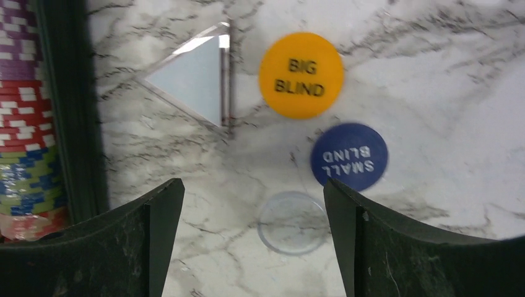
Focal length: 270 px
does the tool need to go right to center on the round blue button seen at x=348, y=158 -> yes
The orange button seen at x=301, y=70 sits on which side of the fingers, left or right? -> right
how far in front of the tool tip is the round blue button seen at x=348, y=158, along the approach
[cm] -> 2.3 cm
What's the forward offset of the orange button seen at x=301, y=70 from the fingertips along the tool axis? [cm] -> 5.2 cm
